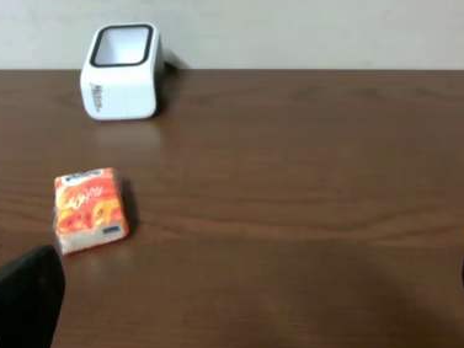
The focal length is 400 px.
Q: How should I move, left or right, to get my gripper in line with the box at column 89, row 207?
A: Left
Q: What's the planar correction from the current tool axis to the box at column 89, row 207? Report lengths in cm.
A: 13.3 centimetres to the left, then 11.5 centimetres down
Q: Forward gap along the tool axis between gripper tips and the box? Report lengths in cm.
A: 19.0 centimetres
